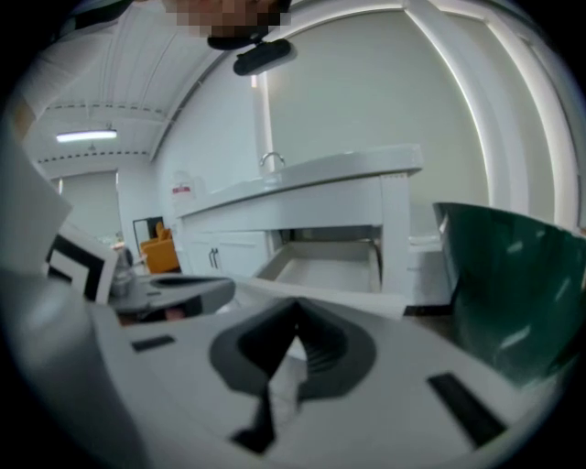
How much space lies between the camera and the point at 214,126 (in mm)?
1054

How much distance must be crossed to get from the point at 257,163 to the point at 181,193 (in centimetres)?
103.6

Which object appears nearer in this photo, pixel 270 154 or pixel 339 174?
pixel 339 174

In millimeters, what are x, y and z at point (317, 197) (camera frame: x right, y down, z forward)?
(45, -74, 289)

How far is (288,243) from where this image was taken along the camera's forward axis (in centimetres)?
42.5

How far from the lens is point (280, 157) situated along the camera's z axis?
2.403ft

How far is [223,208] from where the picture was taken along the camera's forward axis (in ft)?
1.44

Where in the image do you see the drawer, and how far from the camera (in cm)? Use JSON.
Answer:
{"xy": [335, 266], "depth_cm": 36.2}

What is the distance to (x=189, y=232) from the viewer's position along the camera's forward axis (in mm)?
620

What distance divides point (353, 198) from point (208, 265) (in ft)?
2.17

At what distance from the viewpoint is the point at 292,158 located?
94.3 cm

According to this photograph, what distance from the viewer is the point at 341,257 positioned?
0.37 metres

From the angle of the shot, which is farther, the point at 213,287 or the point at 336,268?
the point at 336,268

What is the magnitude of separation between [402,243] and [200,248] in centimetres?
76.4

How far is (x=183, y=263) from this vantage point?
1.28 m

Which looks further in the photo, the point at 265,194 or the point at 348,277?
the point at 265,194

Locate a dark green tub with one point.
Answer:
(513,293)

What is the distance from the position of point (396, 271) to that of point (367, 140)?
0.81 meters

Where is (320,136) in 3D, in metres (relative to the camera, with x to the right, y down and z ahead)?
(0.161, -0.649, 0.815)
